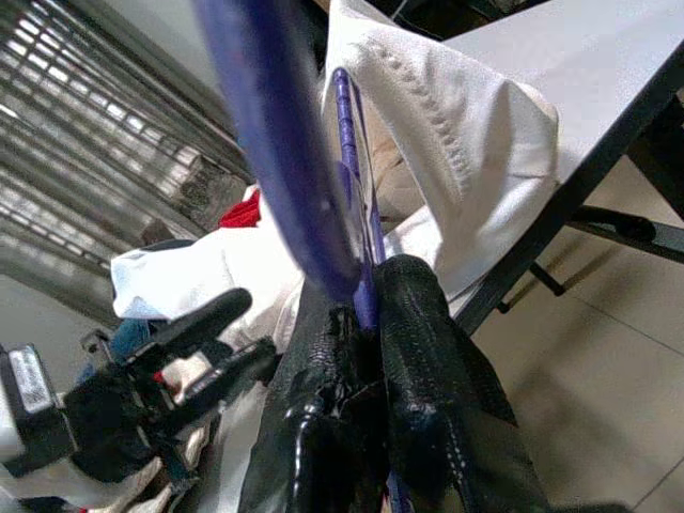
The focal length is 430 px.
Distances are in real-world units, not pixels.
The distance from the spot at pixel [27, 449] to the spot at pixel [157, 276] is 19.1 centimeters.
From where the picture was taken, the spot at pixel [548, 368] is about 91.2 centimeters away.
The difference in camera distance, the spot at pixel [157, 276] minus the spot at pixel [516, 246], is 12.8 centimeters.
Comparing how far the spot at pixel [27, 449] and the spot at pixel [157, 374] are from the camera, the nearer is the spot at pixel [27, 449].
